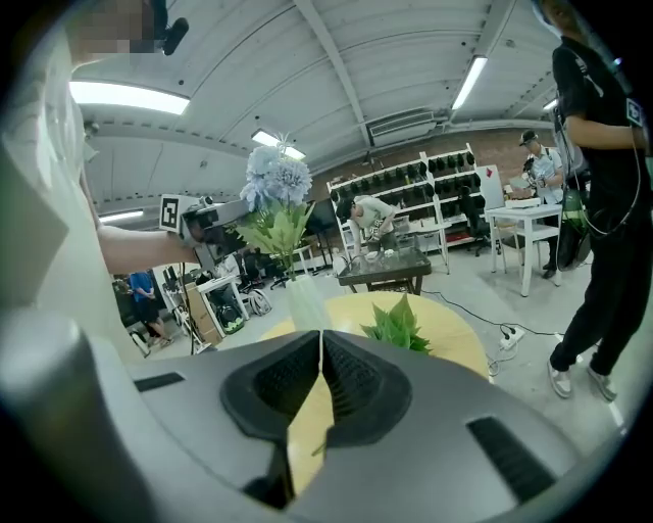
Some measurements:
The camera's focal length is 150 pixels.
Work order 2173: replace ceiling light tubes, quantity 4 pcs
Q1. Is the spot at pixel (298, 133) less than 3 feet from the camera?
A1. no

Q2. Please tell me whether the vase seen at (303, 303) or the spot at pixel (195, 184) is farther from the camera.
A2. the spot at pixel (195, 184)

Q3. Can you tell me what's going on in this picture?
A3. A gripper's wide-angle camera looks over a round yellow table with a vase of flowers in a busy workshop-like room where several people are standing or working.

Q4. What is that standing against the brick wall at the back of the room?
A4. It's a white shelving unit holding rows of dark items.

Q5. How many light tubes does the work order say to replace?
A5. 4 pcs

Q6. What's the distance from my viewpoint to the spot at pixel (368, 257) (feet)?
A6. around 4.6 feet

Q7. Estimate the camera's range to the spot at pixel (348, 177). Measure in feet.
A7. around 11.1 feet

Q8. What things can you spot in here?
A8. Flowers, a vase, green leaves, tables, shelves, people, ceiling lights and a gripper.

